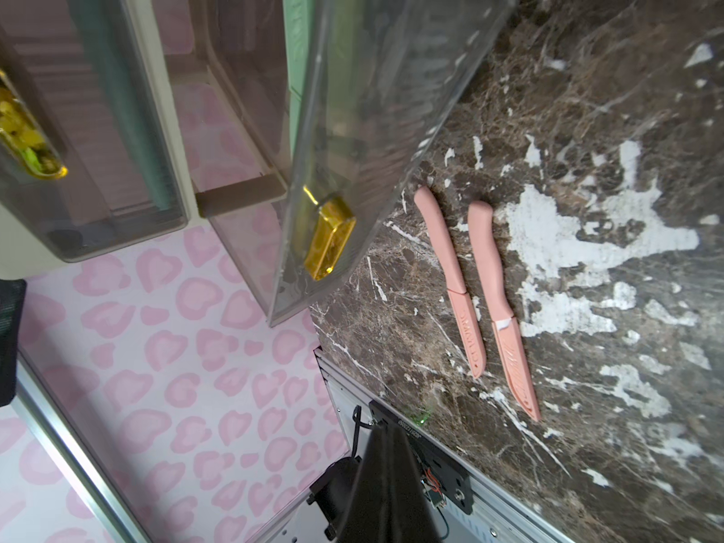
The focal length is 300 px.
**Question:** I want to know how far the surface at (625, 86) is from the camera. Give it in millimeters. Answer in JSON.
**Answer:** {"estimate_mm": 129}

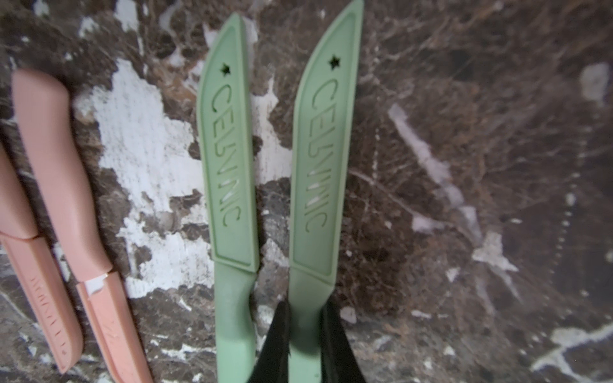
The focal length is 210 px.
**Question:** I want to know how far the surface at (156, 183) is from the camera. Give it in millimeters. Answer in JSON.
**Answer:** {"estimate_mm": 94}

